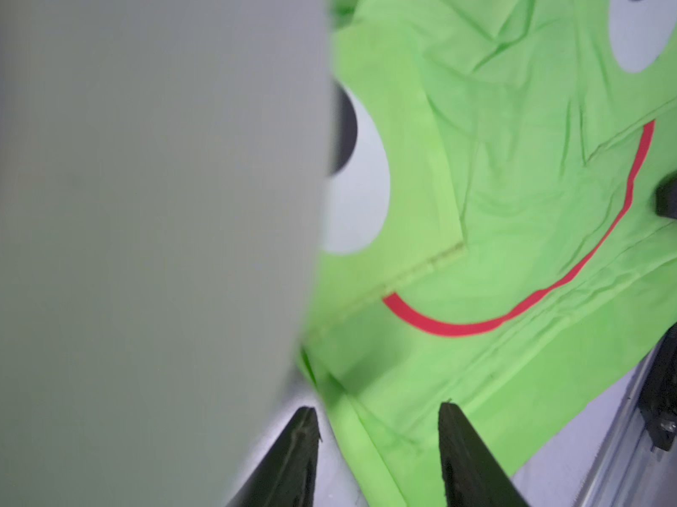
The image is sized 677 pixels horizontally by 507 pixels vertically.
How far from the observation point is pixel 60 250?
92mm

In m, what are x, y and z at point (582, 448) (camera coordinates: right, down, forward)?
(0.188, 0.142, 0.202)

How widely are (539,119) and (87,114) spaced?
173 millimetres

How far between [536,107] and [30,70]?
0.181 metres

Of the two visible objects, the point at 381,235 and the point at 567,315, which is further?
the point at 567,315

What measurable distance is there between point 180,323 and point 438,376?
113mm

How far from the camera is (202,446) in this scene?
0.109 m

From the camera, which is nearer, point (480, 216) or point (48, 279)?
point (48, 279)

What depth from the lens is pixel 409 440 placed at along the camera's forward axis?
0.133 m

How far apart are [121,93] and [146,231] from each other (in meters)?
0.041

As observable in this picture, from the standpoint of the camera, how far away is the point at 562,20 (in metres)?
0.118

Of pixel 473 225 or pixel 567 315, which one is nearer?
pixel 473 225

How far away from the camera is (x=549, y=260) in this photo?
0.143 metres

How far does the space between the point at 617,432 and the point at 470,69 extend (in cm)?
30.8

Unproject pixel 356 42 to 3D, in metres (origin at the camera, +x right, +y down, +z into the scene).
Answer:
(0.006, -0.068, 0.097)

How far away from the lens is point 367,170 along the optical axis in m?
0.107

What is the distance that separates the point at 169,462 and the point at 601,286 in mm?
243

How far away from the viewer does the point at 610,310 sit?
17.5 cm

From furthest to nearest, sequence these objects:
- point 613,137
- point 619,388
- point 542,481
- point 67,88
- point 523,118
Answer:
1. point 619,388
2. point 542,481
3. point 613,137
4. point 523,118
5. point 67,88

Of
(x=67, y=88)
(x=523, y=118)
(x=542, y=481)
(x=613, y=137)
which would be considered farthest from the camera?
(x=542, y=481)

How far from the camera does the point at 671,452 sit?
0.269 m

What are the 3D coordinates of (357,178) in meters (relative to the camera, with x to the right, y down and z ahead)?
(0.008, -0.027, 0.108)

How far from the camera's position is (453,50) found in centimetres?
10.4
